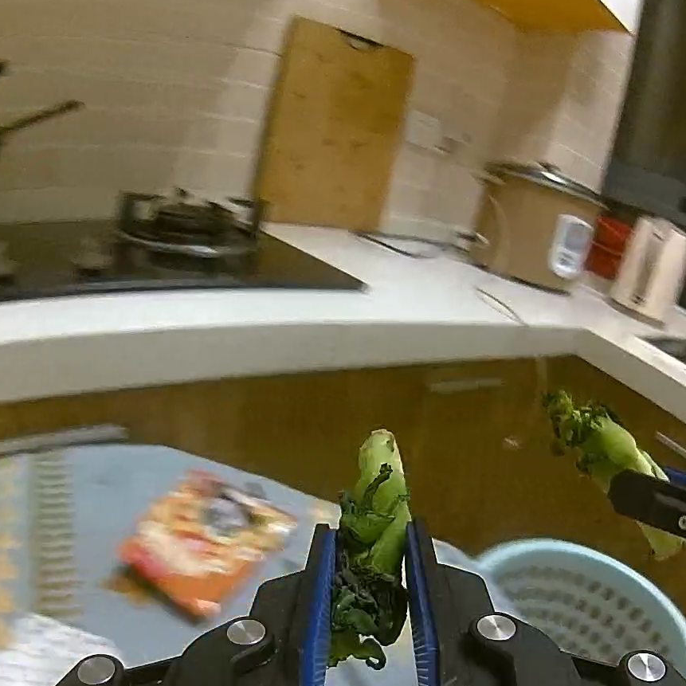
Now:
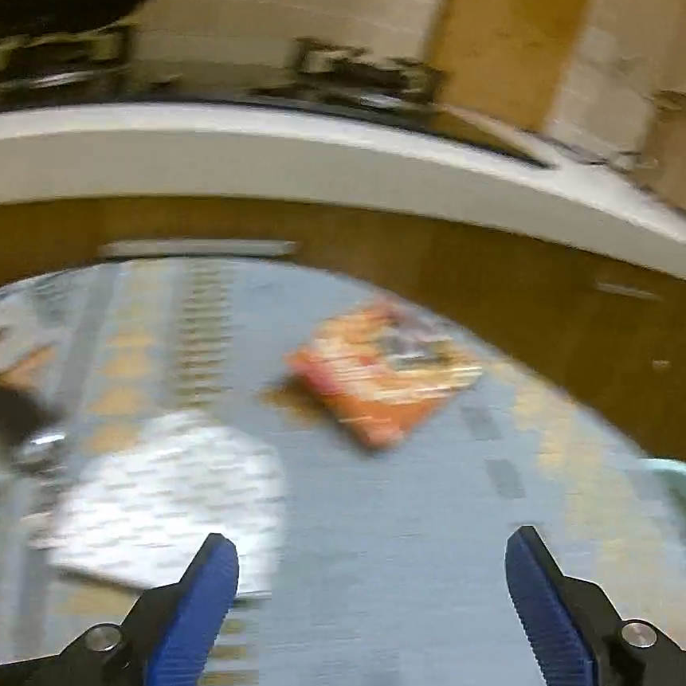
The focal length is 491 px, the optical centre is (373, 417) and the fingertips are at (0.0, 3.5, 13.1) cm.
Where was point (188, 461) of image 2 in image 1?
[51, 655]
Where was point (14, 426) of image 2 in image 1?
out of view
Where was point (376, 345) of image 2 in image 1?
[196, 519]
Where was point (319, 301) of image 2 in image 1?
[147, 482]
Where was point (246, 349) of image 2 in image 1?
[90, 541]
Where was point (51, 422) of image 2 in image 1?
out of view
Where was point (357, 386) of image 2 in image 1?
[181, 563]
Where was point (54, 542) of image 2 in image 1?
out of view
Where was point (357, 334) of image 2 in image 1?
[179, 511]
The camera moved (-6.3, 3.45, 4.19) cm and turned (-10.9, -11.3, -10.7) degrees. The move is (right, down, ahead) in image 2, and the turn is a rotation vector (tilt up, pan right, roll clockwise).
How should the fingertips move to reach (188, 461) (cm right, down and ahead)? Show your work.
Match in image 1: (51, 655)
Lens distortion: too large to triangulate
Depth by eye ~ 19.9 cm
Right of the camera ~ -7.9 cm
Down from the camera ~ 1.9 cm
From the fingertips = (right, down, depth) - fingertips = (-7.9, 1.9, 19.9) - (0.0, 3.5, 13.1) = (-7.9, -1.6, 6.8) cm
Would the fingertips close on that exact spot? no
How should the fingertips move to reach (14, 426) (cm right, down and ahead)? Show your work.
Match in image 1: out of view, so can't triangulate
Depth by eye ~ 18.8 cm
Right of the camera ~ -17.1 cm
Down from the camera ~ 0.4 cm
From the fingertips = (right, down, depth) - fingertips = (-17.1, 0.4, 18.8) - (0.0, 3.5, 13.1) = (-17.1, -3.1, 5.7) cm
Would the fingertips close on that exact spot? no
